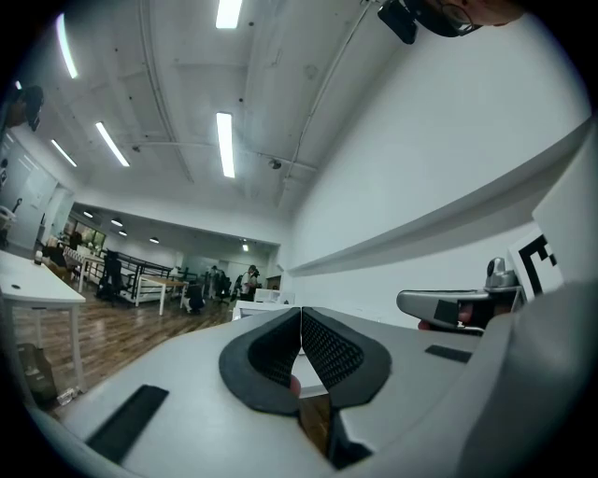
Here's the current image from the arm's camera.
Distance of the point at (353, 269) from camera < 300 centimeters?
Options: No | Yes
Answer:
Yes
How far is the point at (213, 175) from me, looking through this camera?
Options: 1168 centimeters | 459 centimeters | 288 centimeters | 732 centimeters
Answer:
288 centimeters
Who is nearer to the camera, the point at (355, 213) or the point at (335, 302)?
Options: the point at (335, 302) | the point at (355, 213)
Answer:
the point at (355, 213)
